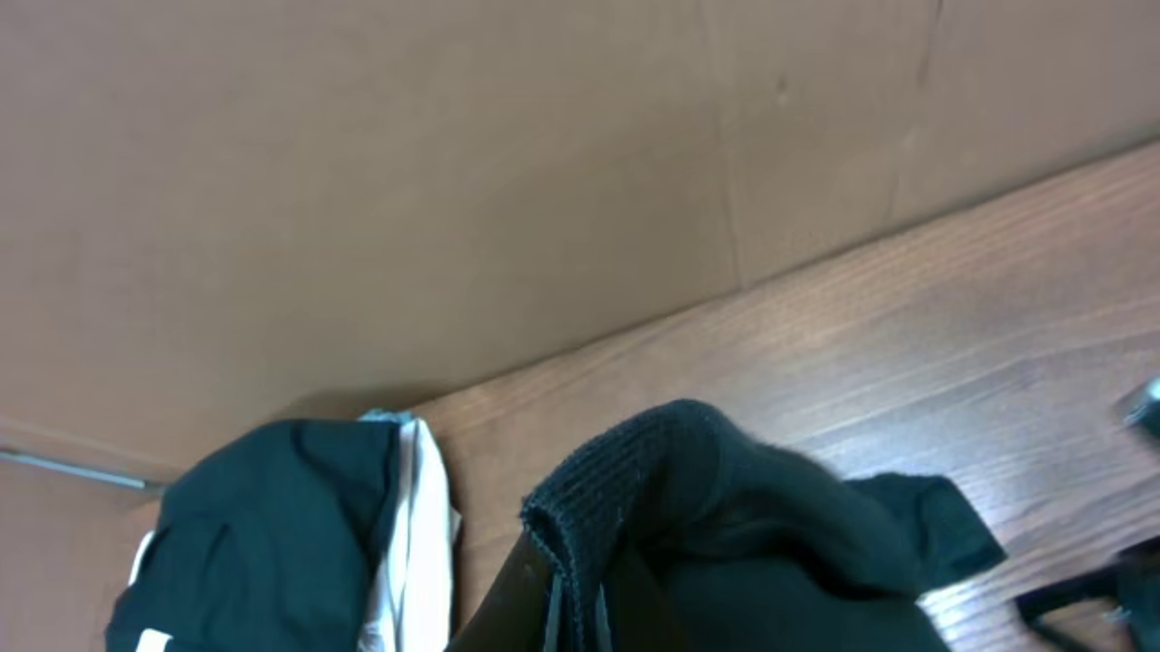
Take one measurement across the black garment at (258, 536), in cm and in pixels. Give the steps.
Real size ≈ 18.6 cm
Edge pixels: (154, 536), (388, 536)
Apparent size = 388 - 154 = 234 px
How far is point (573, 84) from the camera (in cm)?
33.4
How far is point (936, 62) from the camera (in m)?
0.387
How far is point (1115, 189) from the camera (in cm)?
51.0
